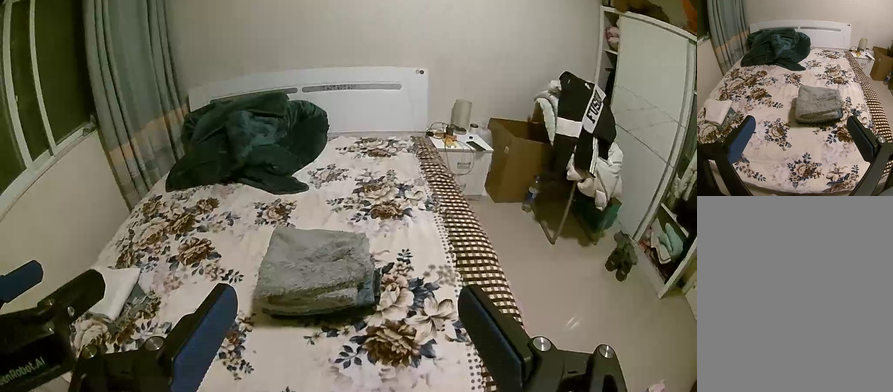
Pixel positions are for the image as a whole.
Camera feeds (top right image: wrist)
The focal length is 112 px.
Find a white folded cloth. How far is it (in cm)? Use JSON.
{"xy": [718, 111], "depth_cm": 71.2}
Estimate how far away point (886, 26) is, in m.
1.496
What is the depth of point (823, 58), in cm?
150.2
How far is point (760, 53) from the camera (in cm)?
130.5
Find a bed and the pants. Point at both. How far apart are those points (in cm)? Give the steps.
Bed: pixel (781, 156), depth ≈ 57.2 cm
Pants: pixel (818, 103), depth ≈ 67.3 cm
Offset in the image plane ≈ 39.3 cm
Depth offset = 67.3 − 57.2 = 10.1 cm
Distance = √(offset in the image plane² + depth offset²) = √(39.3² + 10.1²) = 40.6 cm
